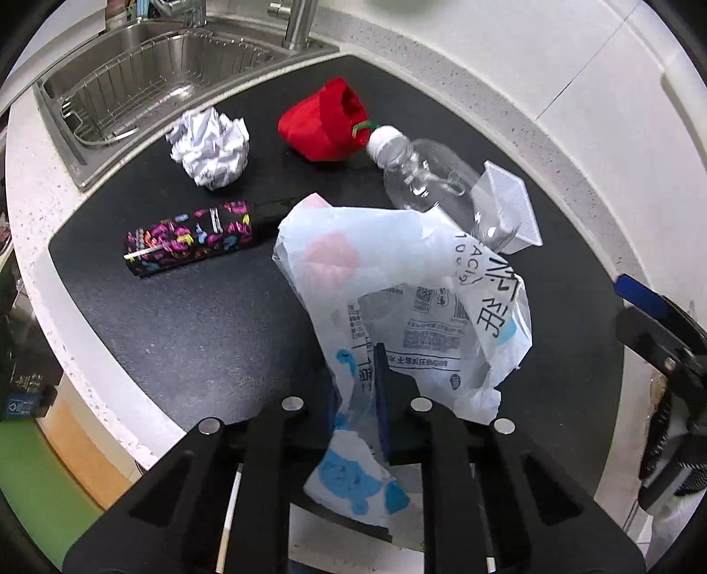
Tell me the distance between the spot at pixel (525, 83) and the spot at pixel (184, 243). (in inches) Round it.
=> 18
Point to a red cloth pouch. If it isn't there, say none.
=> (325, 119)
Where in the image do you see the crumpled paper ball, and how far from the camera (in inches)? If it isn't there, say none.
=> (210, 148), 5 inches
